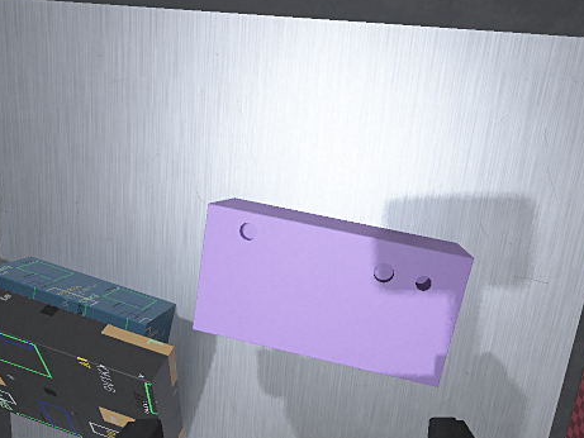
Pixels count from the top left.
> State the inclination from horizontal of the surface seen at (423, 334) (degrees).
0 degrees
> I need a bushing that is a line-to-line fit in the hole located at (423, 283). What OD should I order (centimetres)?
0.8 cm
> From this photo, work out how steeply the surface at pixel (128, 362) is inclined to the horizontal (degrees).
61 degrees
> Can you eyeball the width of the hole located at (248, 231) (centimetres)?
1.0 cm
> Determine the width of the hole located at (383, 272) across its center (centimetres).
1.1 cm
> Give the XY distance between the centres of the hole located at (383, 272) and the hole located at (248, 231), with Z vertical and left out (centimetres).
7.7 cm
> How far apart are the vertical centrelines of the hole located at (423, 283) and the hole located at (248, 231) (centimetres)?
9.8 cm
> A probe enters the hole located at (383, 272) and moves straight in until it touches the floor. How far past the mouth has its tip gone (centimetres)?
0.6 cm
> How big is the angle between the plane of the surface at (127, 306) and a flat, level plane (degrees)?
90 degrees
